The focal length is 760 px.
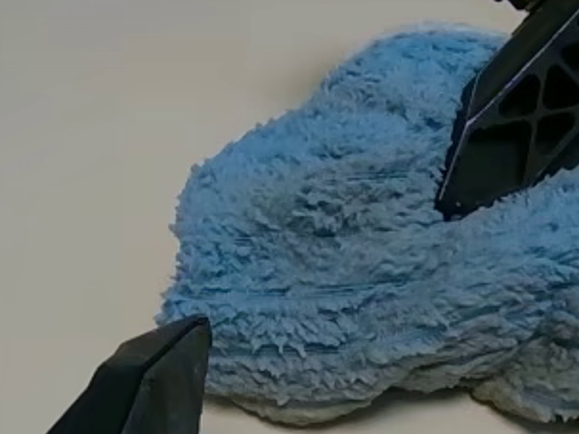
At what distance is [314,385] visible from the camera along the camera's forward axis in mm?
162

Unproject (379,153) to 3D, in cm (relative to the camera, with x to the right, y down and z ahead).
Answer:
(1.9, -1.3, 16.0)

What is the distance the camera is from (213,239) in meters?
0.166

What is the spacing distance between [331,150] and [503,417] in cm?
7.2

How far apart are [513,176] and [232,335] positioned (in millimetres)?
70

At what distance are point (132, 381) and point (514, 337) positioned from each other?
0.293ft

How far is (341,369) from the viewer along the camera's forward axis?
0.160m

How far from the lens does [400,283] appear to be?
157 millimetres

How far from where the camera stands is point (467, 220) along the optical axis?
0.158 metres

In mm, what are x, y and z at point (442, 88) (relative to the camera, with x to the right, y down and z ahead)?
(34, -28, 170)

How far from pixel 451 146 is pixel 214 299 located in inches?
2.39

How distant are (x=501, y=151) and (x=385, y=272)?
0.037 m

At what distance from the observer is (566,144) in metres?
0.170

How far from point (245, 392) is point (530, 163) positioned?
8.1 centimetres

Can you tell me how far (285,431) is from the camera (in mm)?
169

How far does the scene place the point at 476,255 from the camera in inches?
6.02

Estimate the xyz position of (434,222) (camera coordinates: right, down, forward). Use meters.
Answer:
(0.031, 0.001, 0.159)

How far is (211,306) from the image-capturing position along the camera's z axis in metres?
0.166
